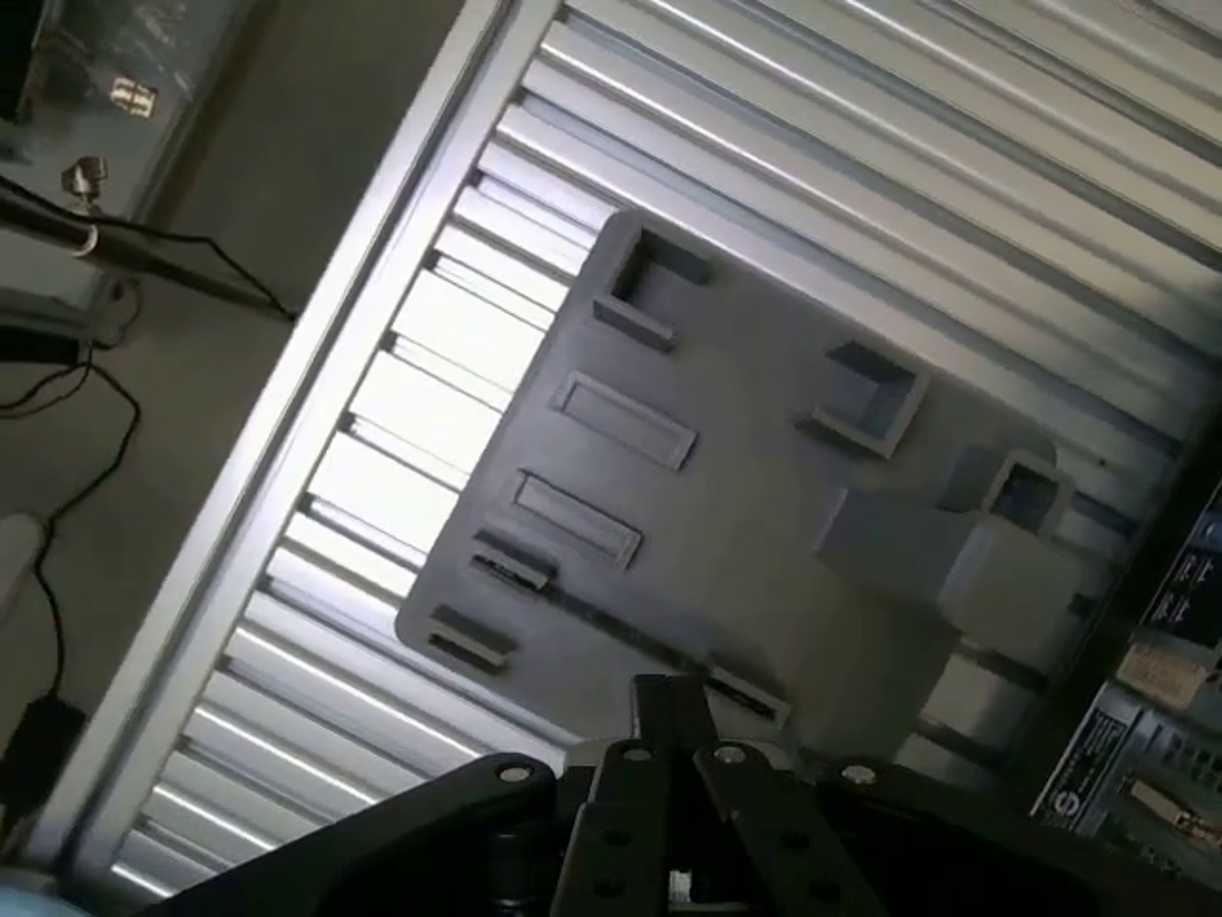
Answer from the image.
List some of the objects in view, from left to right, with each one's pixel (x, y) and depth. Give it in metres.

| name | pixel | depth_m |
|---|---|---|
| black electronic device | [487, 845] | 0.094 |
| gray plastic block | [657, 490] | 0.316 |
| gray plastic block | [982, 574] | 0.181 |
| gray plastic block | [1018, 486] | 0.298 |
| black electronic device | [1123, 753] | 0.301 |

